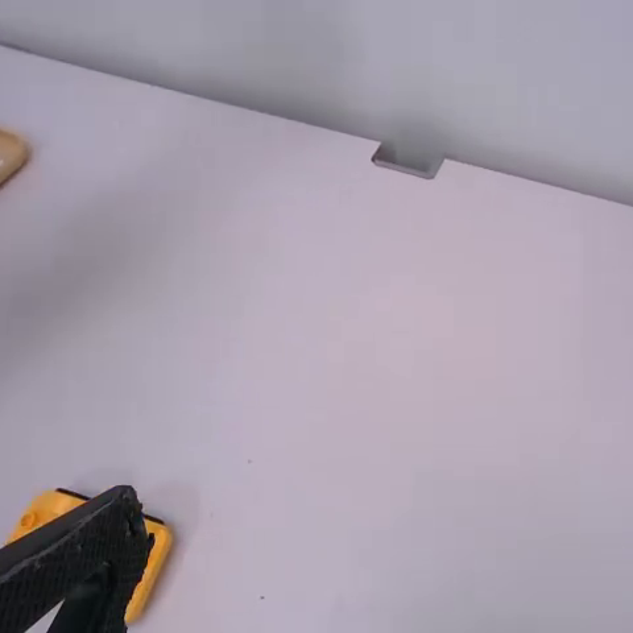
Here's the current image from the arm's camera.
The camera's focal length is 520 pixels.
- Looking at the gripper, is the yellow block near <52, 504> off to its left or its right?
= left
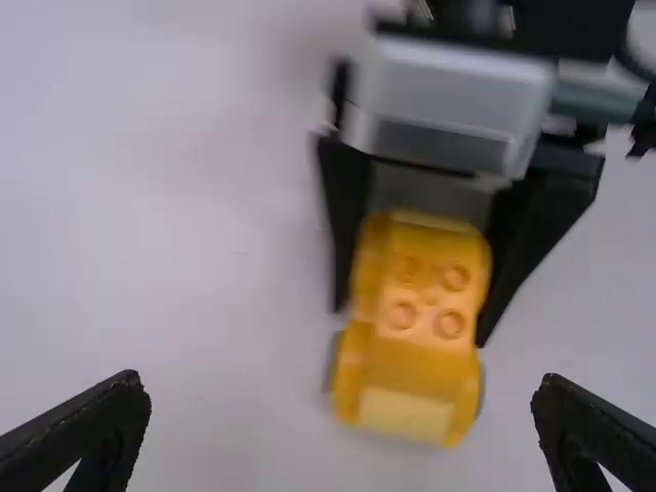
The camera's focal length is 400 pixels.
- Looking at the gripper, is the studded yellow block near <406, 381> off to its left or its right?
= right
